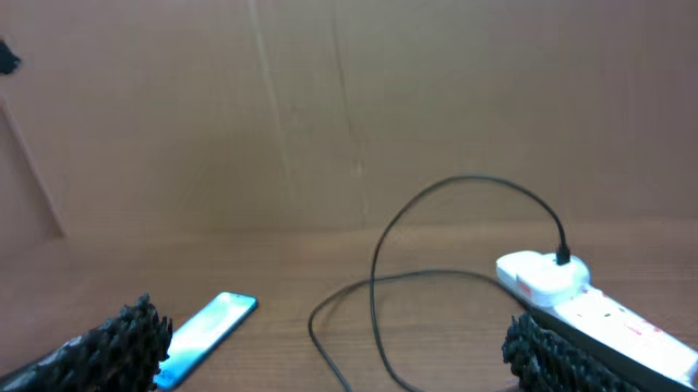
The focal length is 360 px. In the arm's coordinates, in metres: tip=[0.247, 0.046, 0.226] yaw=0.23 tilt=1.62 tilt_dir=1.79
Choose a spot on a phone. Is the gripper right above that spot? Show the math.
Phone: at (207, 328)
Spot straight below the gripper: below the image
Gap right in the image ~ -0.227 m
Gap up in the image ~ 0.293 m
Image right, in the arm's axes = (cos(yaw), sin(yaw)) = (cos(0.23), sin(0.23)) = (0.974, 0.228)
Image up, in the arm's axes = (-sin(yaw), cos(yaw)) = (-0.228, 0.974)
Move = gap right * image right + gap up * image up = -0.227 * (0.974, 0.228) + 0.293 * (-0.228, 0.974) = (-0.288, 0.234) m
Target = tip + move = (0.247, 0.046) + (-0.288, 0.234) = (-0.041, 0.280) m
Length of the move = sqrt((-0.288)**2 + 0.234**2) = 0.371 m
Lined up (within 0.02 m)? 0.371 >= 0.02, so no
